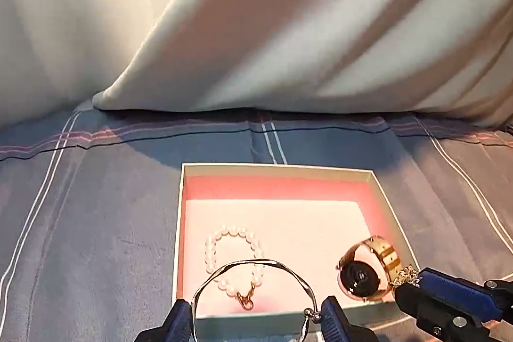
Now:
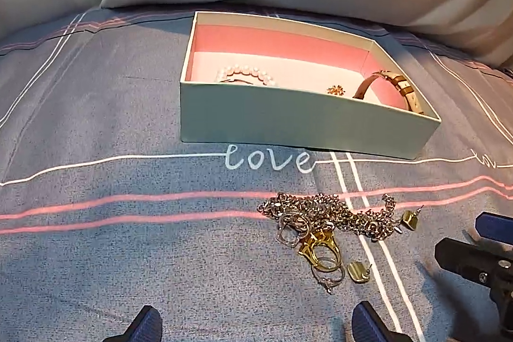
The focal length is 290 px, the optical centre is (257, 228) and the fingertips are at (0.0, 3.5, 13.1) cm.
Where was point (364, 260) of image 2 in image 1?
out of view
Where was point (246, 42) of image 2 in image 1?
[236, 189]
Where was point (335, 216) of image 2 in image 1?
out of view
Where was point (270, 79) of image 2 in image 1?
[257, 245]
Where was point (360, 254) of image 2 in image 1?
out of view
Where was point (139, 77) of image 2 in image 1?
[134, 243]
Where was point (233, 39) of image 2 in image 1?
[224, 188]
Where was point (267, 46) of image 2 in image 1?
[259, 191]
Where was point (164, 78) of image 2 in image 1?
[158, 245]
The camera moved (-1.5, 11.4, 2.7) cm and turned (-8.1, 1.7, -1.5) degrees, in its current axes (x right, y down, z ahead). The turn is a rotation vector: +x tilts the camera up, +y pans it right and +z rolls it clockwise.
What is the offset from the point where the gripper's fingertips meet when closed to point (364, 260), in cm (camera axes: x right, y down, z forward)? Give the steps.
In image 1: out of view, so can't triangulate
Depth by eye ≈ 16.6 cm
Right of the camera ≈ 6.5 cm
Down from the camera ≈ 2.0 cm
From the fingertips = (right, down, depth) - fingertips = (6.5, 2.0, 16.6) - (0.0, 3.5, 13.1) = (6.5, -1.5, 3.5) cm
Would closing now pinch that exact spot? no
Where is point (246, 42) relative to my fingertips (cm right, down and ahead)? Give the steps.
In image 1: (236, 189)
Lens distortion: too large to triangulate
Depth by eye ≈ 25.8 cm
Right of the camera ≈ -1.1 cm
Down from the camera ≈ -19.5 cm
From the fingertips = (right, down, depth) - fingertips = (-1.1, -19.5, 25.8) - (0.0, 3.5, 13.1) = (-1.1, -23.0, 12.7) cm
Would closing now pinch that exact spot? no
